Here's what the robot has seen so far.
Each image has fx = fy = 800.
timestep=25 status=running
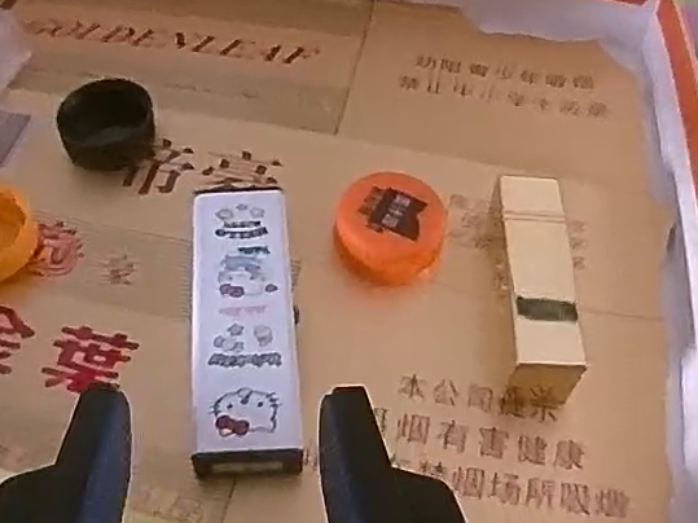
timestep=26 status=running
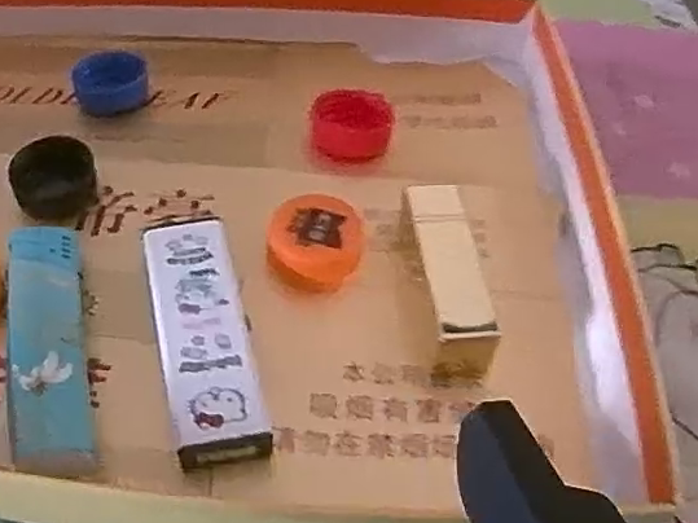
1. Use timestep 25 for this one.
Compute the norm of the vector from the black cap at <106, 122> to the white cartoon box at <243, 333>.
Approximately 9.2cm.
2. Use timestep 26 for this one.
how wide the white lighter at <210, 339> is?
2.5cm, roughly.
